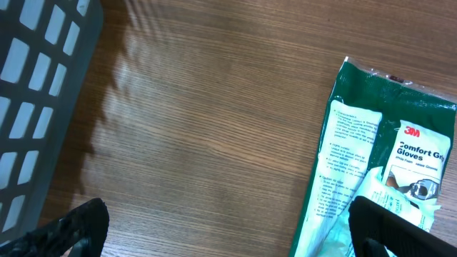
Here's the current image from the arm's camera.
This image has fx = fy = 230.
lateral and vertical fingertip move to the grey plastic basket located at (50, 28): left 12.8 cm; up 6.5 cm
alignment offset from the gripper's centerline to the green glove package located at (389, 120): right 16.3 cm; down 2.2 cm
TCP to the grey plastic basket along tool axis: 10.9 cm
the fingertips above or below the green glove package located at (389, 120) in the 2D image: below
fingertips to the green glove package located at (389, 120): 21.8 cm
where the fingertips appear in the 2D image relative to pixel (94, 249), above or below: above
